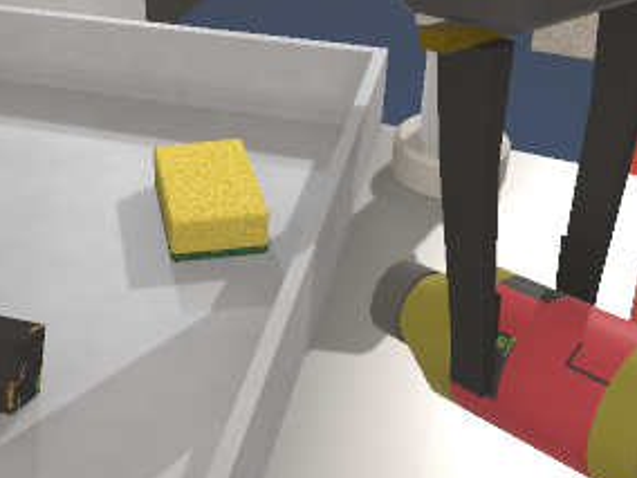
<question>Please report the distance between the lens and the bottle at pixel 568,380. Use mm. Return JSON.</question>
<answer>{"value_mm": 341}</answer>
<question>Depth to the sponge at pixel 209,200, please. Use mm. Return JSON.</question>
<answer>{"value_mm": 742}</answer>
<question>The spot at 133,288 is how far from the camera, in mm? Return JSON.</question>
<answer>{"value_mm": 713}</answer>
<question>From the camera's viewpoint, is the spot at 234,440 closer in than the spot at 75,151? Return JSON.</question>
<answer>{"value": true}</answer>
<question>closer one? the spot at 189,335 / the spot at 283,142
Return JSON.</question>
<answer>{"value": "spot at 189,335"}</answer>
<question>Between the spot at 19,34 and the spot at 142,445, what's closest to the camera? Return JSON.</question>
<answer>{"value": "spot at 142,445"}</answer>
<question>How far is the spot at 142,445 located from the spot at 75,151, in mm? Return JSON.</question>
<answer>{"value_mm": 336}</answer>
